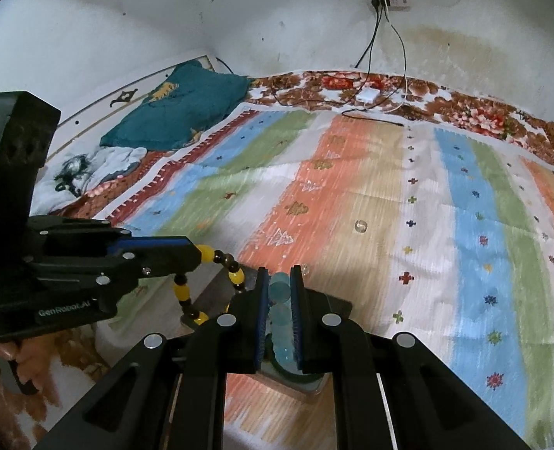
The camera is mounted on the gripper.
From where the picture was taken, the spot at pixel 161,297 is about 29.6 cm away.
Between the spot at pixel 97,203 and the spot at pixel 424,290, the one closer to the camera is the spot at pixel 424,290.
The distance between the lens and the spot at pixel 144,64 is 78.0 cm.
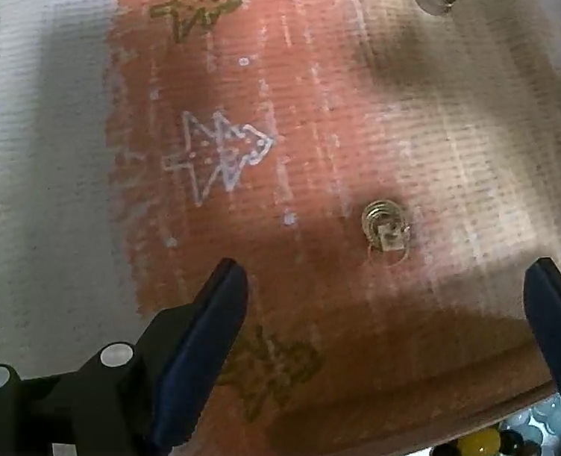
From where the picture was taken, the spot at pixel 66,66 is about 17.7 cm away.
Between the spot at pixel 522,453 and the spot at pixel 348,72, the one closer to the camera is the spot at pixel 522,453.
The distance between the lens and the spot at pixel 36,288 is 16.0 cm.
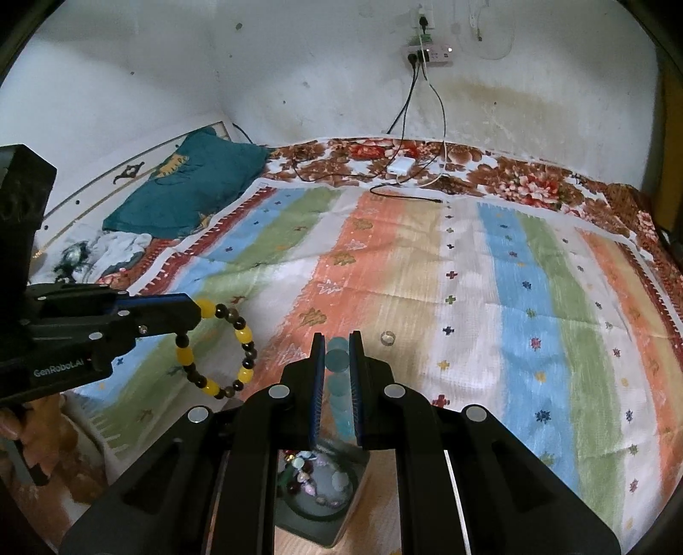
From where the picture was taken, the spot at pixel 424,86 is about 75.0 cm away.
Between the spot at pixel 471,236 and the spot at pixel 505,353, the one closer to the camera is the spot at pixel 505,353.
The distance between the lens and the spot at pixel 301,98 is 93.2 cm.
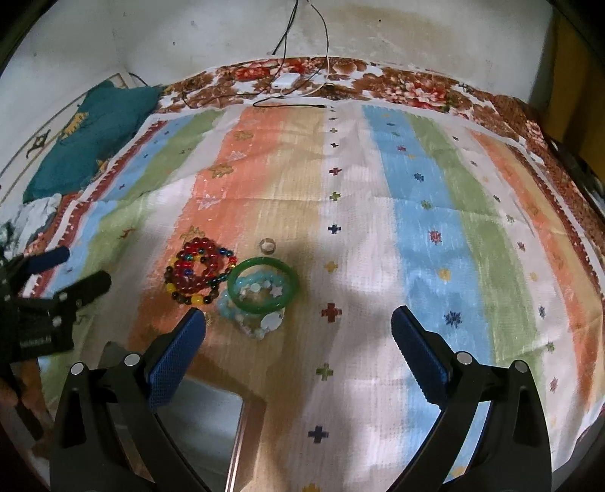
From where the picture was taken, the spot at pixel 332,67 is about 66.6 cm away.
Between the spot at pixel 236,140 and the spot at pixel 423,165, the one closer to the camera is the spot at pixel 423,165.
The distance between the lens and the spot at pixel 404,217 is 29.4 cm.
